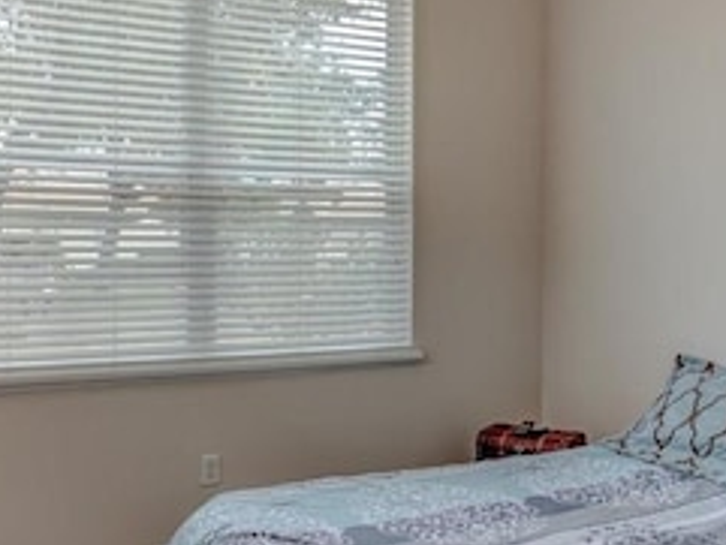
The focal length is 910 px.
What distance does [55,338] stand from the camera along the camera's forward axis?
325 cm

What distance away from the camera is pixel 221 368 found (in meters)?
3.53

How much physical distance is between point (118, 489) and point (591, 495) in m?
1.72

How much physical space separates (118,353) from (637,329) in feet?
6.82

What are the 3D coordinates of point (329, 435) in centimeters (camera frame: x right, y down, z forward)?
(-14, 67, 379)

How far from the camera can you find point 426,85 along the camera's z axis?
395cm

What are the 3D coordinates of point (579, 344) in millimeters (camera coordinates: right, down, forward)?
(975, 318, 4082)

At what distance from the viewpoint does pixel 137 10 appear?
131 inches

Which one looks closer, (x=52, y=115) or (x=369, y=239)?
(x=52, y=115)

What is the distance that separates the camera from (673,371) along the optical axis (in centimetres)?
353

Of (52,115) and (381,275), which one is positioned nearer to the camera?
(52,115)

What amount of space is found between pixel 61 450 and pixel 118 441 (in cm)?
20

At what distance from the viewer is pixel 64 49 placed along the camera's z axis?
320 centimetres

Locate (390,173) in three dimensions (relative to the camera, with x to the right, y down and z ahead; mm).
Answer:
(117, -435, 3893)

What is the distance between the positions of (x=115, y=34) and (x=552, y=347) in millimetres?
2368

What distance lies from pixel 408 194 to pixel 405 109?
1.20 ft

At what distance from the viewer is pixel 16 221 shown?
3.17m

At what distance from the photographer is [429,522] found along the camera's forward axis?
2430 millimetres

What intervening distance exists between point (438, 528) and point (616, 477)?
797 millimetres

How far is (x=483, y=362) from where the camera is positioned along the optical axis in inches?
164
